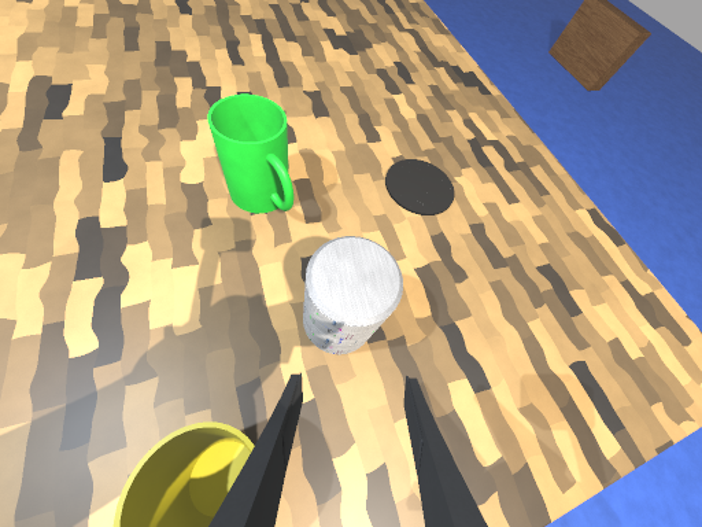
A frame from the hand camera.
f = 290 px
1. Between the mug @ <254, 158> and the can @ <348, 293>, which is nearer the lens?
the can
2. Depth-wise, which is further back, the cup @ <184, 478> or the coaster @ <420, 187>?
the coaster
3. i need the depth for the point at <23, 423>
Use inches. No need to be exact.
about 9 in
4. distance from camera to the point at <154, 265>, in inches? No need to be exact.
about 12 in
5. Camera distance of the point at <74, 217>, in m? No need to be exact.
about 0.31 m
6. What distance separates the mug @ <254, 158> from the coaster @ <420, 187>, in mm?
about 236 mm
